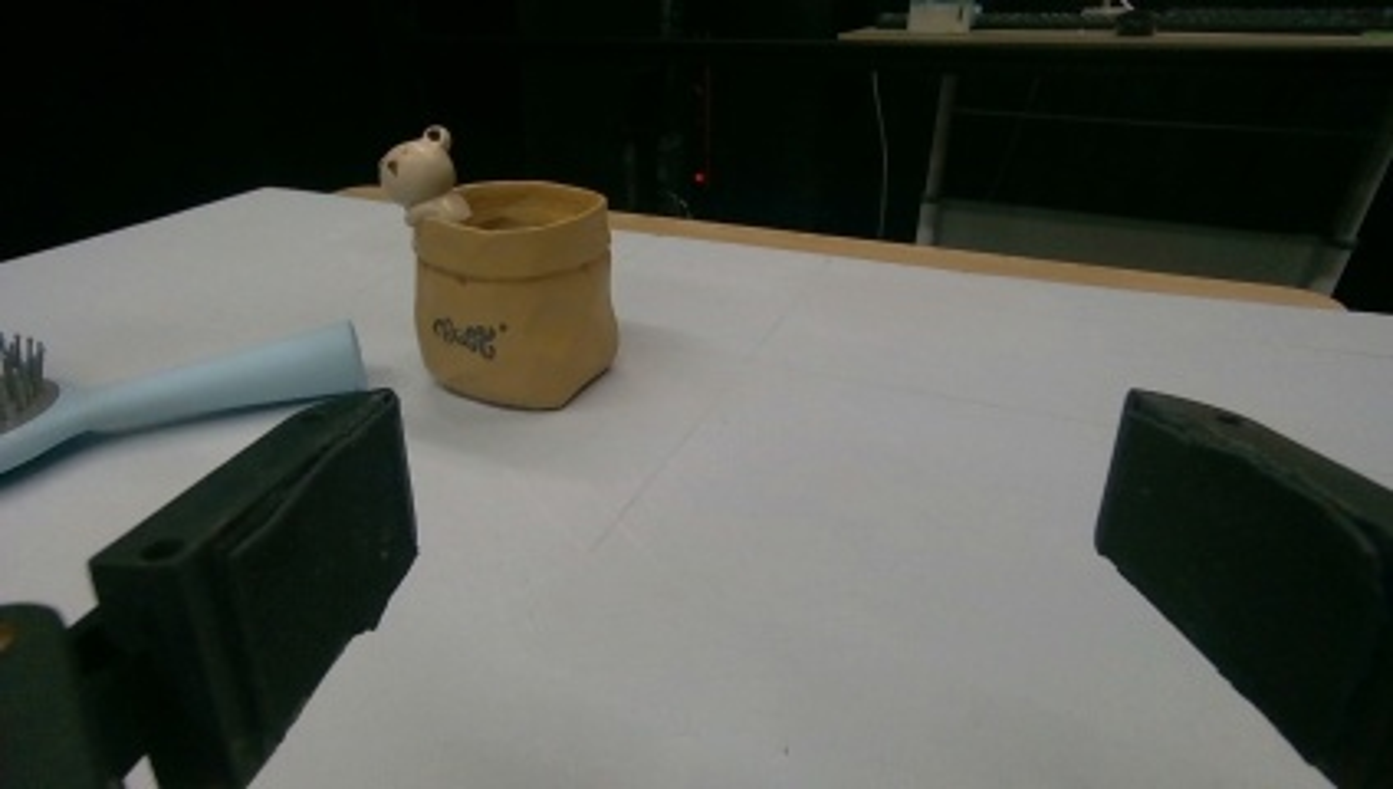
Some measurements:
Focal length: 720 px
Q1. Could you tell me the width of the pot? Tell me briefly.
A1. Approximately 0.077 meters.

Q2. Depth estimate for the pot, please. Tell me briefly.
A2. 0.265 meters or so.

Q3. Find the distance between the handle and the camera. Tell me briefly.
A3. 0.285 meters.

